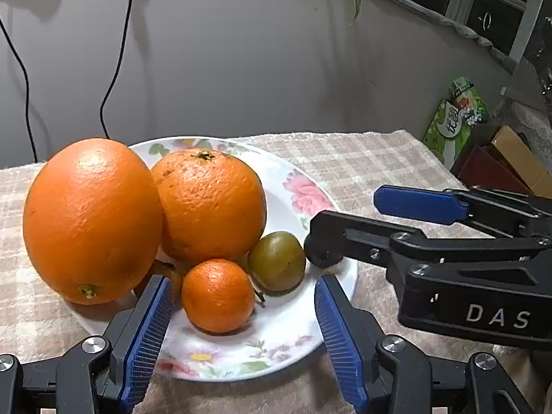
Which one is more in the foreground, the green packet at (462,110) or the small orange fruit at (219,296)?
The nearer one is the small orange fruit.
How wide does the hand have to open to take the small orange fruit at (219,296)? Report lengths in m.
Somewhere near 0.034 metres.
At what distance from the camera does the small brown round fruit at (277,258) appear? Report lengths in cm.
Its depth is about 17.3 centimetres.
